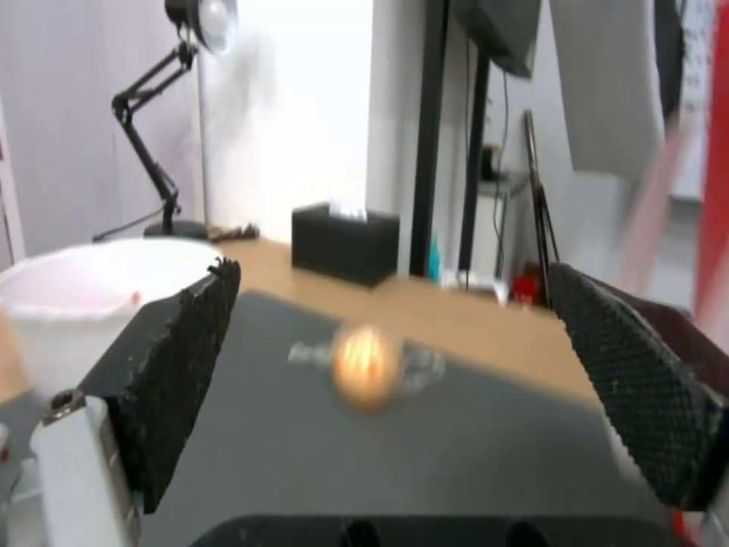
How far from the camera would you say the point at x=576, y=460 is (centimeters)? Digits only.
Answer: 36.1
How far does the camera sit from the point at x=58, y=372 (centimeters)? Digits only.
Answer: 36.4
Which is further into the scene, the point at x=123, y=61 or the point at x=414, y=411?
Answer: point at x=123, y=61
